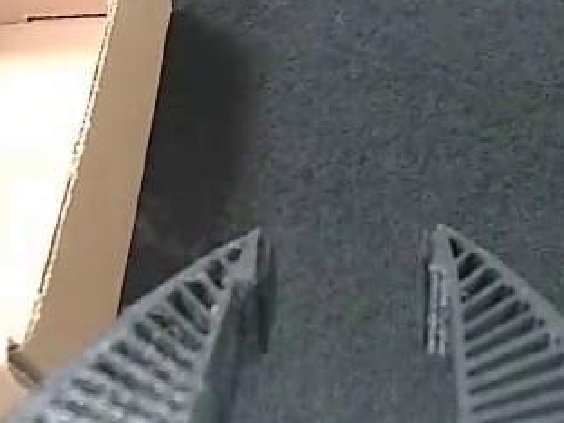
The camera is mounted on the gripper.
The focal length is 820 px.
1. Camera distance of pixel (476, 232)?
Approximately 26.2 cm.
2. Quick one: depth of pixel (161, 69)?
Approximately 31.6 cm.
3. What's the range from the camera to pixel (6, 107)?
Approximately 31.6 cm.
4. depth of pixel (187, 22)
Approximately 32.7 cm.
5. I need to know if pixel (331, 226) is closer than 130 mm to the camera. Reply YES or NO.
NO.
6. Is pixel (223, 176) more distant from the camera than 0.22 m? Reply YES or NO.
YES.
